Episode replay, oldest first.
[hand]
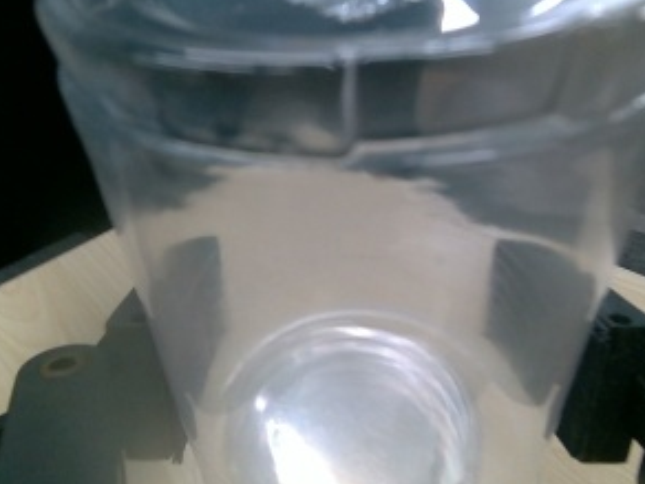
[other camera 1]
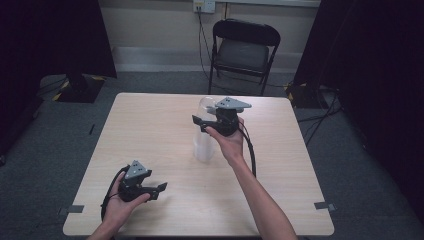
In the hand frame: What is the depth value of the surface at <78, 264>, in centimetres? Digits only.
44.2
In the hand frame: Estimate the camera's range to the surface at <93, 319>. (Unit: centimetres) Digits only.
38.0
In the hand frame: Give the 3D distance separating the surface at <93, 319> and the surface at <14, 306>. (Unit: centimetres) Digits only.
8.3
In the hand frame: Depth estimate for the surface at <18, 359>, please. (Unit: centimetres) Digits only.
35.3
